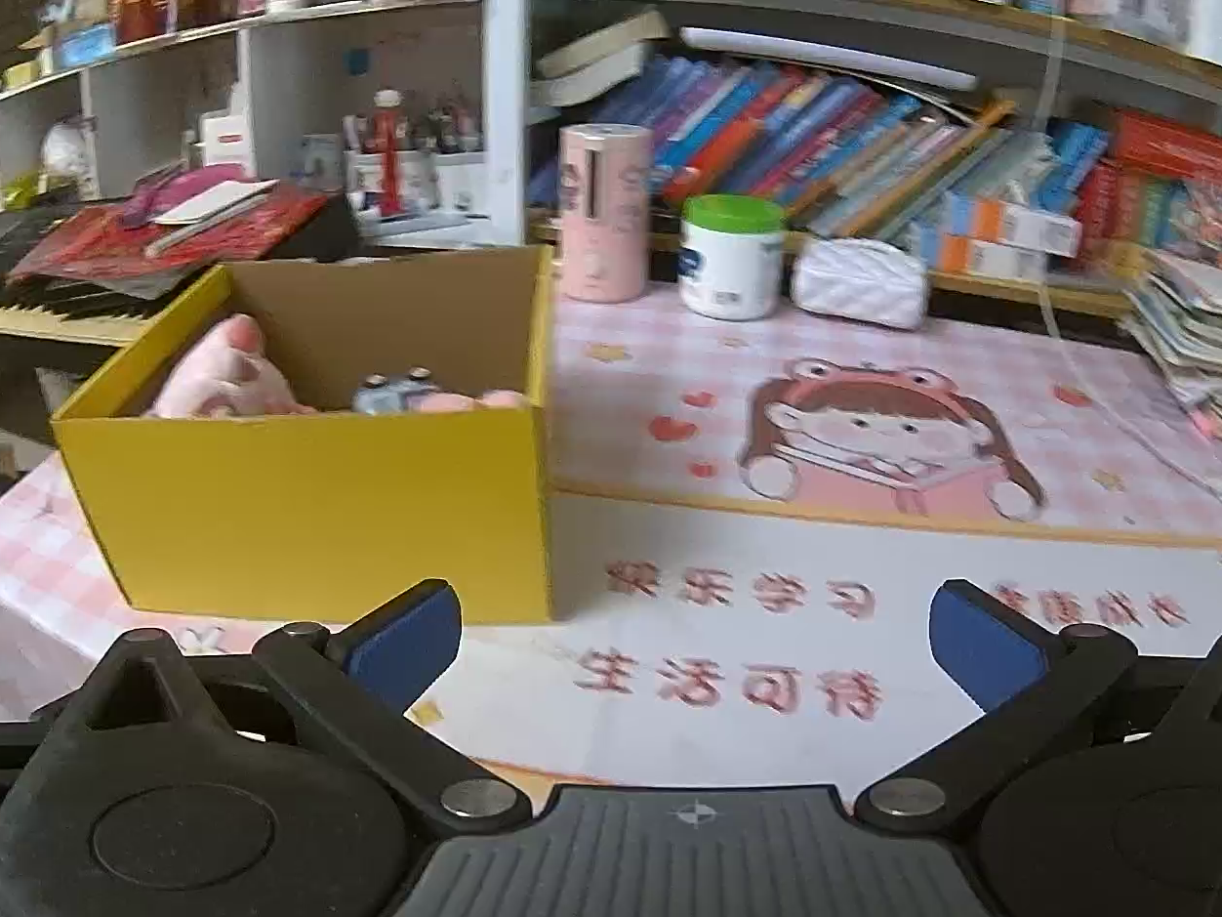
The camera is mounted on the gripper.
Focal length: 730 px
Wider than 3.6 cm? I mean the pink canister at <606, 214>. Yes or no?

Yes

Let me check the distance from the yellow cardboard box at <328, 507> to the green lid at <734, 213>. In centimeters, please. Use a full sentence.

As the crow flies, the yellow cardboard box at <328, 507> to the green lid at <734, 213> is 46.9 cm.

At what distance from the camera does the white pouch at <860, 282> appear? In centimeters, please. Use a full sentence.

Looking through the camera, the white pouch at <860, 282> is about 66.5 cm away.

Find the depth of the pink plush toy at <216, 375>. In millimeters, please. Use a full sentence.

From where the picture was taken, the pink plush toy at <216, 375> is about 297 mm away.

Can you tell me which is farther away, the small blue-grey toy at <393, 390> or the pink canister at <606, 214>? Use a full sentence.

Looking at the small blue-grey toy at <393, 390> and the pink canister at <606, 214>, the one further back is the pink canister.

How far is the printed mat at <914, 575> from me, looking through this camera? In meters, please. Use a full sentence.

The printed mat at <914, 575> is at a depth of 0.385 m.

